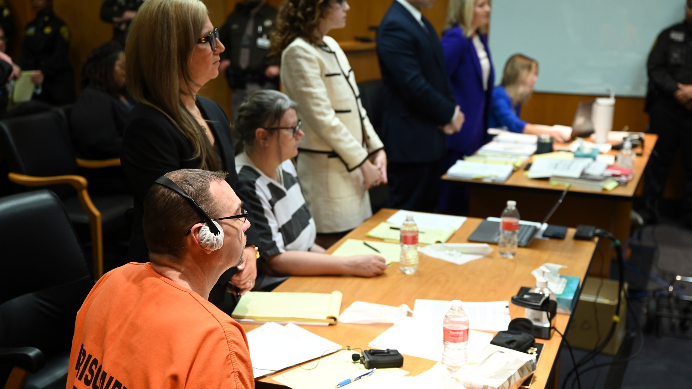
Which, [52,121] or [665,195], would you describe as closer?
[52,121]

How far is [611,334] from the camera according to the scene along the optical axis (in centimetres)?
281

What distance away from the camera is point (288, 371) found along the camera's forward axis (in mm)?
1433

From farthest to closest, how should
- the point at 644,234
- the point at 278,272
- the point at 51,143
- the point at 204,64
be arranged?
the point at 644,234, the point at 51,143, the point at 278,272, the point at 204,64

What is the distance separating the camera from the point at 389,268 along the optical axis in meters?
2.10

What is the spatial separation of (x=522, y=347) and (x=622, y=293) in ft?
5.89

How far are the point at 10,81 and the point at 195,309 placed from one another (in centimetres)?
281

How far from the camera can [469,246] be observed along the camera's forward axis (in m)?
2.23

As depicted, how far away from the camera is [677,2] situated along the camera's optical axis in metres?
5.15

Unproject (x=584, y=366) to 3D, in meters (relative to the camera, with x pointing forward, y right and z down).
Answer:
(2.69, 1.03, 0.75)

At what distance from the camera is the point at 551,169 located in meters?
3.16

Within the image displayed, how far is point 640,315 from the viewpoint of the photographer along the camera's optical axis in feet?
10.6

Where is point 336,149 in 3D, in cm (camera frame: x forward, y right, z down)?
(265, -4, -19)

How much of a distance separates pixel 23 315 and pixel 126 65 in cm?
80

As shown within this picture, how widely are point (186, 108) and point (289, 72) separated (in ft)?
3.27

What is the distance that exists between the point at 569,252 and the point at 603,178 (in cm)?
92

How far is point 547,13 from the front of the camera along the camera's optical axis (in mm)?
5605

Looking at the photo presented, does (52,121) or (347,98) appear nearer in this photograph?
(347,98)

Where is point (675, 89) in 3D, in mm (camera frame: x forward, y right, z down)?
(4793, 2536, -813)

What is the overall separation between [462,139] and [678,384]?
1.87 metres

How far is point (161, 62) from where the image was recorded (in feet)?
5.08

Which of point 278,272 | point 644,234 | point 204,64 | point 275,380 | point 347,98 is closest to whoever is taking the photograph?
point 275,380

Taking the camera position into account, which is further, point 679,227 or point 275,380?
point 679,227
